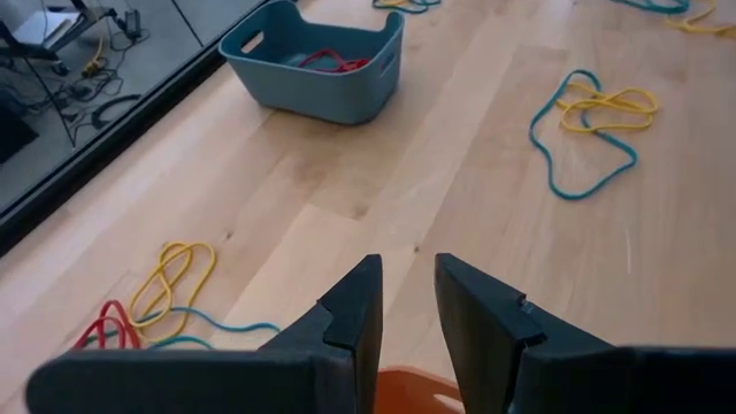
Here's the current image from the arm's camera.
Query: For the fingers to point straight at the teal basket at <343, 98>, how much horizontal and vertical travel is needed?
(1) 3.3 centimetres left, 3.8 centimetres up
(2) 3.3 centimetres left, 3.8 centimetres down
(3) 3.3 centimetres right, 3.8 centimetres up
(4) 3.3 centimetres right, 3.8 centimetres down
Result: 1
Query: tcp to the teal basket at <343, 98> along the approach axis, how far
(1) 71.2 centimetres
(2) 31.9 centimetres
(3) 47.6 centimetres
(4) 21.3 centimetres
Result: 4
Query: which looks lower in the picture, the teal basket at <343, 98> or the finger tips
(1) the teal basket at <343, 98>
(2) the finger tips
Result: 2
